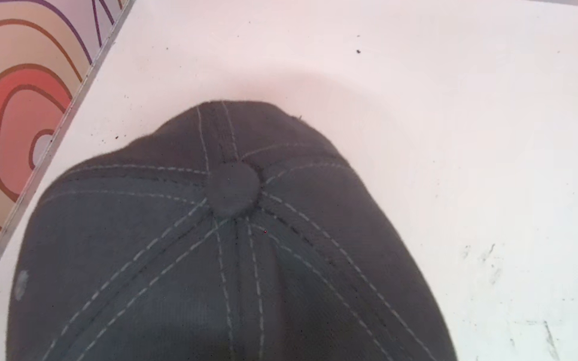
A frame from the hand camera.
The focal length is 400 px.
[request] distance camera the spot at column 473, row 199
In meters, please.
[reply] 0.240
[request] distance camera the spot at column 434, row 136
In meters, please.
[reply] 0.259
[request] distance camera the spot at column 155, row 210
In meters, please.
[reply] 0.102
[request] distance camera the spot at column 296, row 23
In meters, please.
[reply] 0.308
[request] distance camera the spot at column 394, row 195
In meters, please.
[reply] 0.242
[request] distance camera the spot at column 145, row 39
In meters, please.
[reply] 0.311
